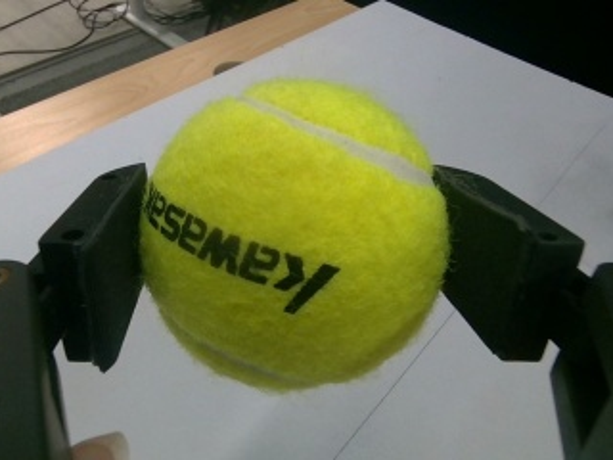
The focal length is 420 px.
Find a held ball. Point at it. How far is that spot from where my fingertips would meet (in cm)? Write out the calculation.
Where the fingertips would meet: at (278, 211), depth ≈ 10.8 cm
Held ball: at (290, 234), depth ≈ 7.9 cm
Ahead = object depth - fingertip depth = 7.9 - 10.8 = -2.9 cm
Right of the fingertips ≈ 0.1 cm
Down from the fingertips ≈ 0.6 cm
Distance = √(ahead² + right² + down²) = √((-2.9)² + 0.1² + 0.6²) = 3.0 cm
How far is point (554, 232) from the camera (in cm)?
7.7
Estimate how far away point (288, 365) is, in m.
0.088
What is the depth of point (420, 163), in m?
0.092
